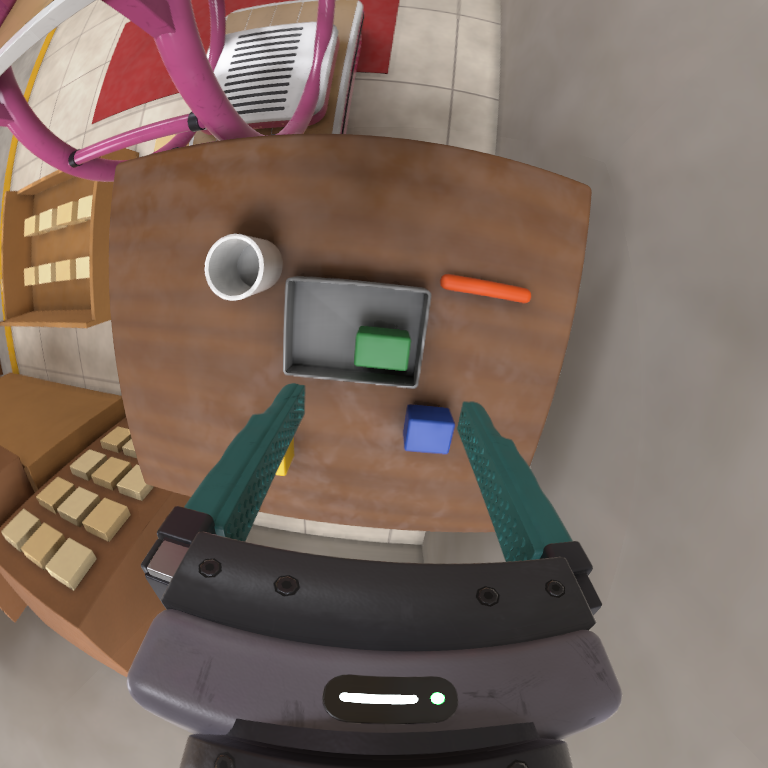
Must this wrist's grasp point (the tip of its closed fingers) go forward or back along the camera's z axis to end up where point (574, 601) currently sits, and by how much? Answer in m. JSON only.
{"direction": "back", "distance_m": 0.121}

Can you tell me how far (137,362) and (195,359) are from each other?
0.103 m

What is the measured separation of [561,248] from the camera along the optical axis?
0.303 meters

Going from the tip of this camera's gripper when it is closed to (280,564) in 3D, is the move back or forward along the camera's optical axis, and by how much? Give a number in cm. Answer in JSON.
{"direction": "back", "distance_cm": 11.5}

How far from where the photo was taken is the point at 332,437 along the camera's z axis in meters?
0.389

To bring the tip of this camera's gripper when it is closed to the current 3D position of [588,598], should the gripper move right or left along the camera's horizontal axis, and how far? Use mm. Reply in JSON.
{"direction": "right", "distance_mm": 50}

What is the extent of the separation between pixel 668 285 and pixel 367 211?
0.353 metres

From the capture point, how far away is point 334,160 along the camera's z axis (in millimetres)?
276

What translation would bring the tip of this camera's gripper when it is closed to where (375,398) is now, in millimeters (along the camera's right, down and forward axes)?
(-9, 4, 202)

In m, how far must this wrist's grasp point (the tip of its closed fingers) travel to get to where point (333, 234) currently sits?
0.219

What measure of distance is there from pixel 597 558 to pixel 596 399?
0.229 meters

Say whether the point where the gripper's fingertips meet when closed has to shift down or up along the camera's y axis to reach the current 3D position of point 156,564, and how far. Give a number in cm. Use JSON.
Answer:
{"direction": "down", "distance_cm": 2.7}

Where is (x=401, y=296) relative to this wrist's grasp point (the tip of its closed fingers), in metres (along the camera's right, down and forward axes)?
(0.018, -0.101, 0.157)

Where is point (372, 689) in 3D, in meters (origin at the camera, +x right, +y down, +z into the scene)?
(-0.002, 0.043, 0.032)

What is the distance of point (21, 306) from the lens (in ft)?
3.072

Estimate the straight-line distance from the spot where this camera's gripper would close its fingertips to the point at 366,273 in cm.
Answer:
19.7

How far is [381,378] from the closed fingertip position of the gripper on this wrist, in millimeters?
175

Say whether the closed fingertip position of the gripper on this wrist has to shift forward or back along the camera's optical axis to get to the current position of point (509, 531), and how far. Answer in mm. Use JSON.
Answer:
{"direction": "back", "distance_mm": 78}

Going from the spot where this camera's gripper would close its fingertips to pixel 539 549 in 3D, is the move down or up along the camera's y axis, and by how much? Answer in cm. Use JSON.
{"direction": "down", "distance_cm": 3.2}

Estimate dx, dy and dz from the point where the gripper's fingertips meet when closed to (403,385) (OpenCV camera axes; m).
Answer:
(0.020, -0.011, 0.164)
